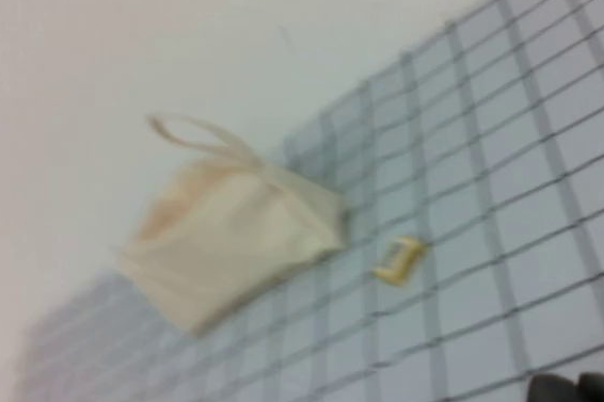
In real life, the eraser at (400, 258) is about 0.038 m long.
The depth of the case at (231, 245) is 0.487 m.
